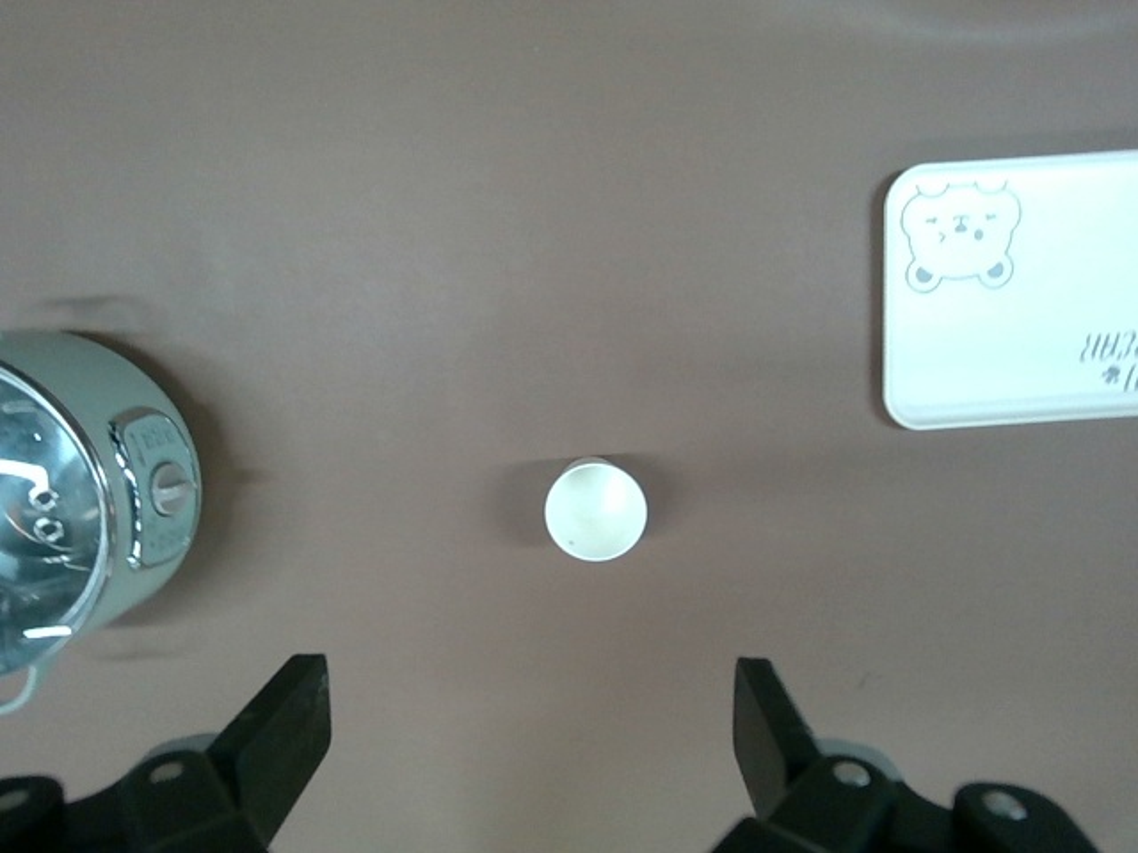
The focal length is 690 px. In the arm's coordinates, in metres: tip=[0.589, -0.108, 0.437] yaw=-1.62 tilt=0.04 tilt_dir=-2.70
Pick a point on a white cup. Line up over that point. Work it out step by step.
White cup: pixel (594, 505)
Going straight down, the gripper lands at: (553, 443)
Gap right in the image ≈ 0.033 m
Gap up in the image ≈ -0.047 m
Image right, in the arm's axes = (cos(yaw), sin(yaw)) = (cos(-1.62), sin(-1.62)) = (-0.049, -0.999)
Image up, in the arm's axes = (-sin(yaw), cos(yaw)) = (0.999, -0.049)
Move = gap right × image right + gap up × image up = 0.033 × (-0.049, -0.999) + (-0.047) × (0.999, -0.049) = (-0.049, -0.031) m
Target = tip + move = (0.589, -0.108) + (-0.049, -0.031) = (0.540, -0.139) m
Length of the move = √((-0.049)² + (-0.031)²) = 0.058 m
Lined up before the move (within 0.02 m)? 0.058 ≥ 0.02, so no
